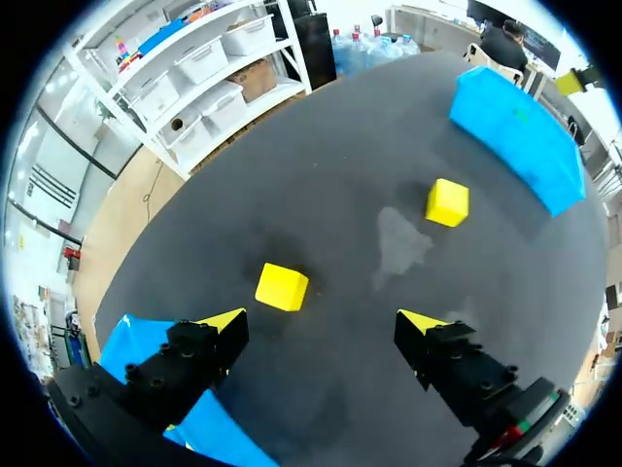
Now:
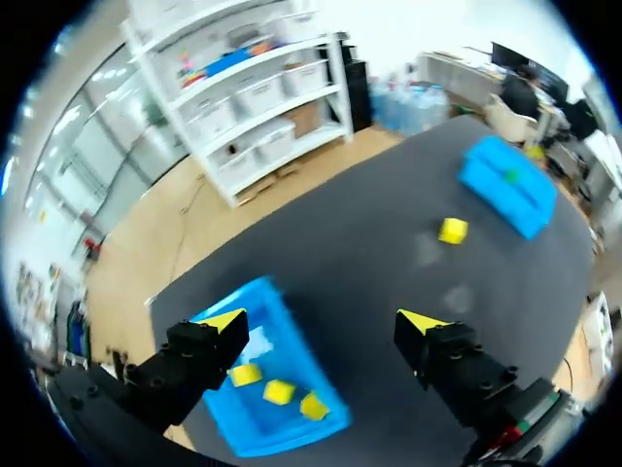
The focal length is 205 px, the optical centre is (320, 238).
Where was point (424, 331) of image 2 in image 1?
on the gripper
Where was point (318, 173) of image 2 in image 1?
hidden
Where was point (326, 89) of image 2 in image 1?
[276, 44]
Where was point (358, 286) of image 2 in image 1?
[268, 315]
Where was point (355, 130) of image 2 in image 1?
[314, 84]
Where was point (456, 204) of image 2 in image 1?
[445, 155]
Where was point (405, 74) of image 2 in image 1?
[372, 26]
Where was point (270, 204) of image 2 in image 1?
hidden
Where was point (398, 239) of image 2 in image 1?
[341, 223]
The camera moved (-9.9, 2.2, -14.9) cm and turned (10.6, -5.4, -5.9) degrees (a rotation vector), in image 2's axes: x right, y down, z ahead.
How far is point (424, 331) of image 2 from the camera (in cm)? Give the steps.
Match in image 1: it moves with the camera, so can't triangulate
Depth ≈ 7.5 cm
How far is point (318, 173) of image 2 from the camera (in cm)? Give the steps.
Match in image 1: hidden, so can't triangulate
Depth ≈ 152.3 cm
